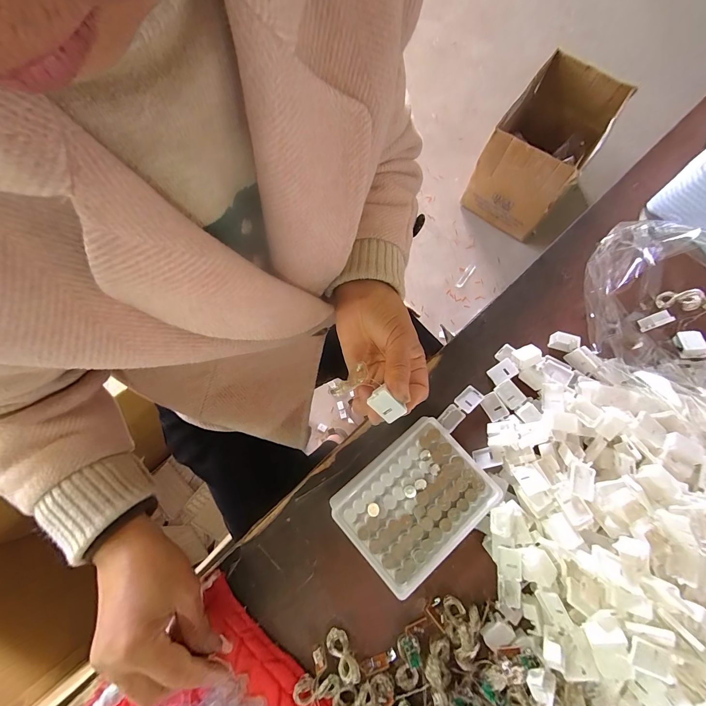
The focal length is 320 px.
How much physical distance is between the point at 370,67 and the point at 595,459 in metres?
0.368

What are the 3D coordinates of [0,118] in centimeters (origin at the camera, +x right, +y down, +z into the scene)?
(-12.7, -8.5, 11.6)

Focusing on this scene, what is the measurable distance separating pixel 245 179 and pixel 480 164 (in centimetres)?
104.3

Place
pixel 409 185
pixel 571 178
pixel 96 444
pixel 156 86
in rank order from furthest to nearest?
pixel 571 178 → pixel 409 185 → pixel 96 444 → pixel 156 86

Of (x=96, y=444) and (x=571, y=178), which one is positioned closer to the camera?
(x=96, y=444)

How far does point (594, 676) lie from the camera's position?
25.4 cm

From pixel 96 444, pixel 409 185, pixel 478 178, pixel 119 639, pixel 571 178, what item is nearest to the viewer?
pixel 119 639

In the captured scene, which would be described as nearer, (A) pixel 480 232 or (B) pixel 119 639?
(B) pixel 119 639

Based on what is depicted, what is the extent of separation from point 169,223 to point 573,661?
0.431 m

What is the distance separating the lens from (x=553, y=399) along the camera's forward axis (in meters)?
0.317

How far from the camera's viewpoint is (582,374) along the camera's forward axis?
0.338 metres

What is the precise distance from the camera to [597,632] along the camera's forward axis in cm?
24.3

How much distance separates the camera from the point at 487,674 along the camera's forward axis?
275 millimetres

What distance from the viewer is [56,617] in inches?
23.75

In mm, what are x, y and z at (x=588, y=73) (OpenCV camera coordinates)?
(700, -832, 957)

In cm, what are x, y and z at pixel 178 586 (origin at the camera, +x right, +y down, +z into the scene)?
(-14.2, 19.0, 26.1)

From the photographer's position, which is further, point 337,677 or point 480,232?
point 480,232

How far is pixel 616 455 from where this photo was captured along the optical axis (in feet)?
0.931

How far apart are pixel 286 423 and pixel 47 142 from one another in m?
0.336

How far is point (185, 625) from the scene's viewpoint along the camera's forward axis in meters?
0.262

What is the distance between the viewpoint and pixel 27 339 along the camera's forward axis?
172mm

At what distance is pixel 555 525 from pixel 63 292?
15.53 inches

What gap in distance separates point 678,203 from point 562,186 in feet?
2.233
